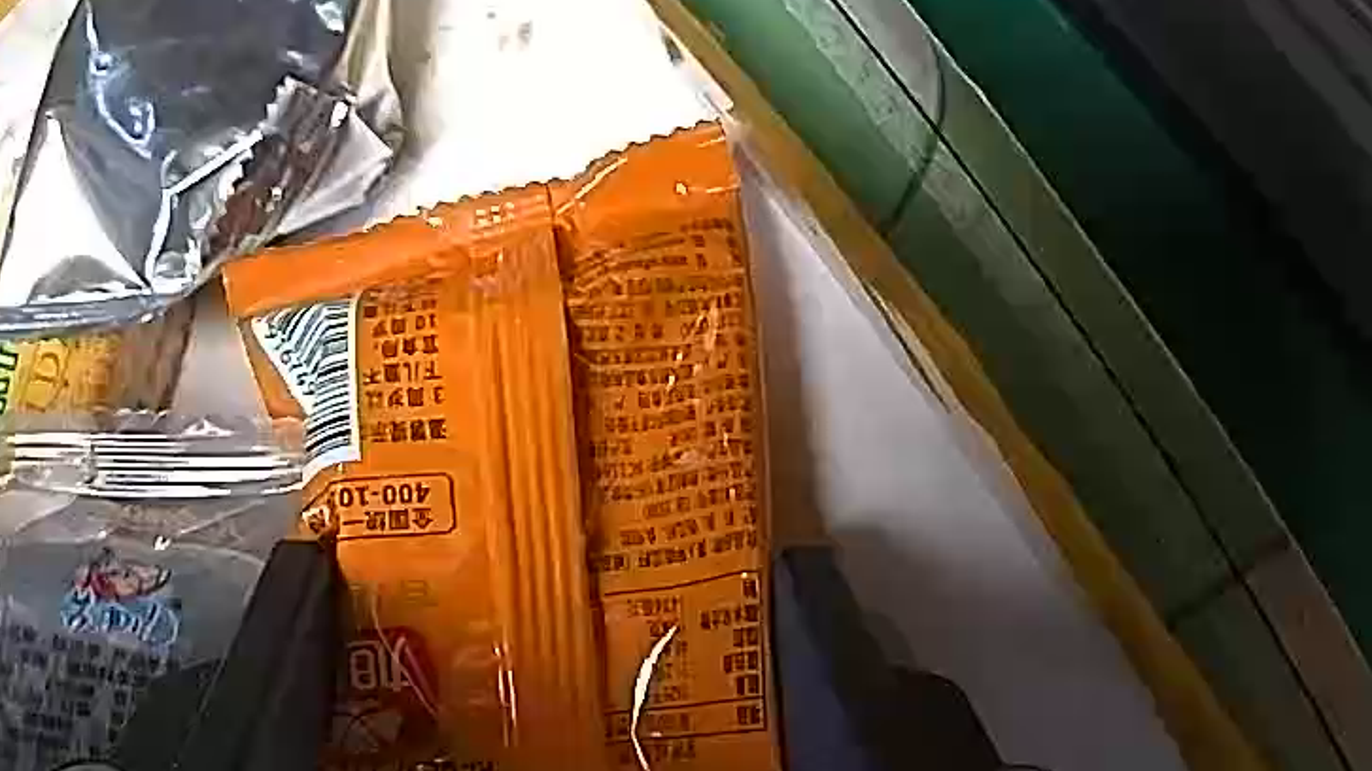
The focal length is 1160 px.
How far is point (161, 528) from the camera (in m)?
0.126
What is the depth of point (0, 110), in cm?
24.3
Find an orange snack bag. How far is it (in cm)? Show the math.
Position in the image: (522, 382)
Edge pixels: (337, 548), (760, 502)
Apparent span = √((760 − 337)² + (548 − 502)²) = 425 px
True span ≈ 4.5 cm
Depth = focal length × true span / apparent span = 1160 × 4.5 / 425 = 12.3 cm
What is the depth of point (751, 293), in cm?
13.0
